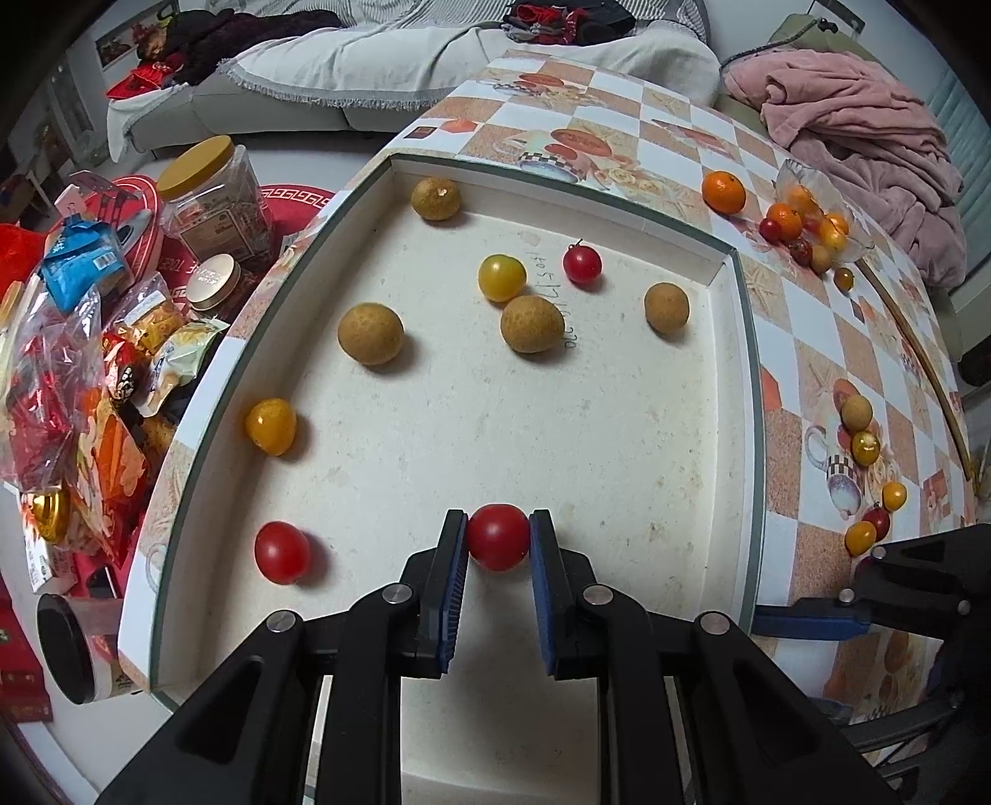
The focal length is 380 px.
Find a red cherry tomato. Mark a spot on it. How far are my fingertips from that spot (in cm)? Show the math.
Where the fingertips would meet: at (498, 522), depth ≈ 13.1 cm
Red cherry tomato: at (497, 535), depth ≈ 10.9 cm
Forward = object depth − fingertip depth = 10.9 − 13.1 = -2.2 cm
Right of the fingertips ≈ 0.0 cm
Down from the fingertips ≈ -0.2 cm
Straight-line distance = √(forward² + right² + down²) = √((-2.2)² + 0.0² + (-0.2)²) = 2.2 cm
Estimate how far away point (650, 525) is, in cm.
14.6
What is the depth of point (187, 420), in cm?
14.7
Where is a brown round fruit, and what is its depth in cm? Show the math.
Location: (370, 330)
Edge pixels: (353, 359), (389, 308)
Size in the image = √((389 − 353)² + (359 − 308)²) = 62 px
True size ≈ 2.5 cm
Depth = focal length × true size ÷ size in the image = 380 × 2.5 ÷ 62 = 15.3 cm
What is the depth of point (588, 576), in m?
0.090
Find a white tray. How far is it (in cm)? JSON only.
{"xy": [635, 434], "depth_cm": 15.9}
